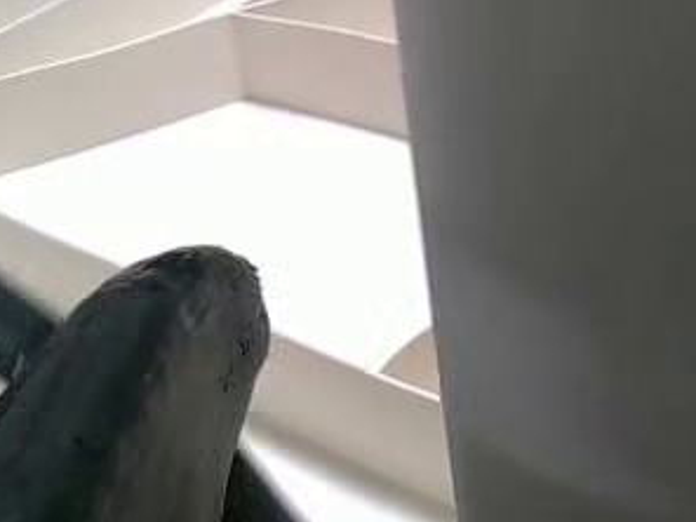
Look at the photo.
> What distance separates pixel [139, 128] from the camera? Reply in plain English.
Roughly 326 millimeters.
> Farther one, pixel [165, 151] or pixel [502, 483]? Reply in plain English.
Pixel [165, 151] is the farther one.
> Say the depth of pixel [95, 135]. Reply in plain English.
It's 322 millimeters away.
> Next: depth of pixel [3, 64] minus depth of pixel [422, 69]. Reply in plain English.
285 millimeters more distance.
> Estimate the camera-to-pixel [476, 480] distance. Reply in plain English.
I'd say 73 millimeters.
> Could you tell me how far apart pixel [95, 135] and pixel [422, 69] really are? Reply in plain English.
About 279 millimeters.
